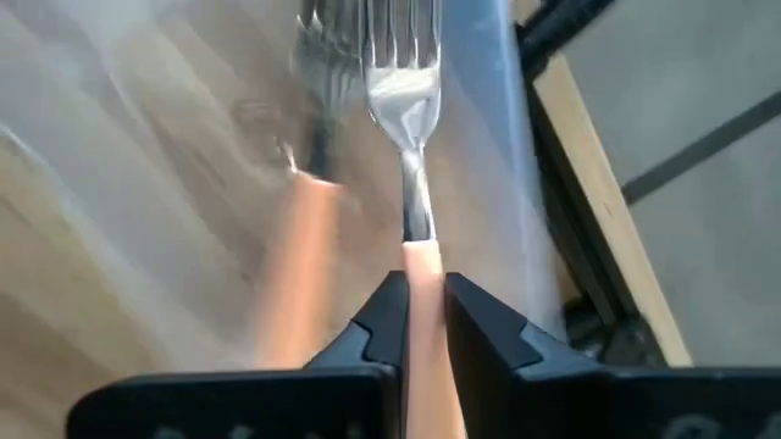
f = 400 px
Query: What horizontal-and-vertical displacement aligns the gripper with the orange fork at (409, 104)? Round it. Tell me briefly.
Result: Jog 1 cm to the left and 5 cm up.
